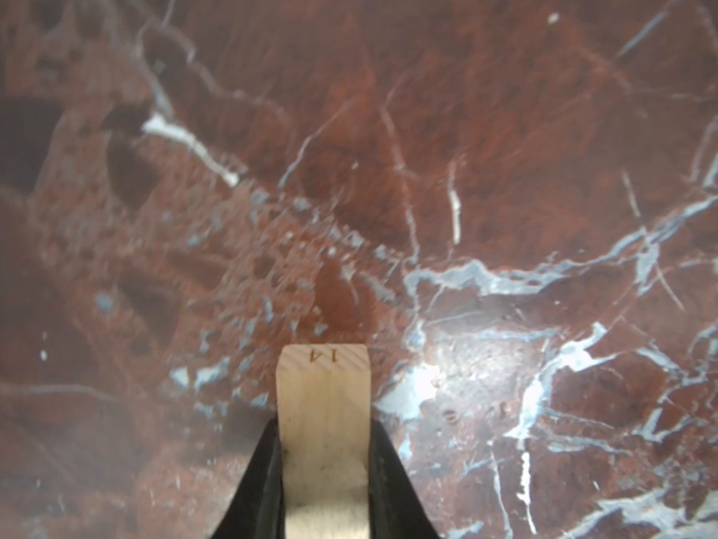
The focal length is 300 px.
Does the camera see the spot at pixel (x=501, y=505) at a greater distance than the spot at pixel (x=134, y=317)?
Yes

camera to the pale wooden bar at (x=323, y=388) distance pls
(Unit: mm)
79 mm

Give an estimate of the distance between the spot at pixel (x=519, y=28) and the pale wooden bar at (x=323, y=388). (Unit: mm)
97 mm

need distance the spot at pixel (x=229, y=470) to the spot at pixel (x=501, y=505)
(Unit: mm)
94 mm

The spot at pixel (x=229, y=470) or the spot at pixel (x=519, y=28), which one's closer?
The spot at pixel (x=519, y=28)

